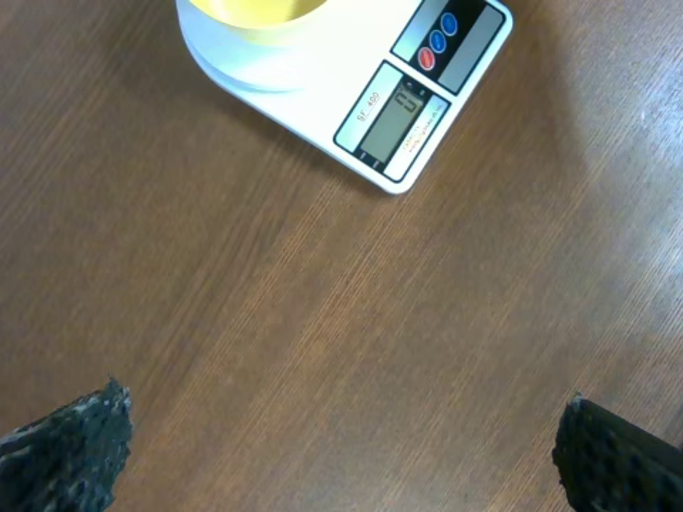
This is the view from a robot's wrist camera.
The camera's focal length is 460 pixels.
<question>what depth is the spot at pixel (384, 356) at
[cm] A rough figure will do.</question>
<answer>approximately 32cm</answer>
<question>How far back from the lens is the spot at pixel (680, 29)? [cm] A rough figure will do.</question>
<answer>approximately 32cm</answer>
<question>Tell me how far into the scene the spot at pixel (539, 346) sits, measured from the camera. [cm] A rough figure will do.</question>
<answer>approximately 31cm</answer>
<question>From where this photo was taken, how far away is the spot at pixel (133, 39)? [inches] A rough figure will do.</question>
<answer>approximately 14in</answer>
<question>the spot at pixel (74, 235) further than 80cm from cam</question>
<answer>no</answer>
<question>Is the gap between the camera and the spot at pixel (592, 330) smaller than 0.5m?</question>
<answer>yes</answer>
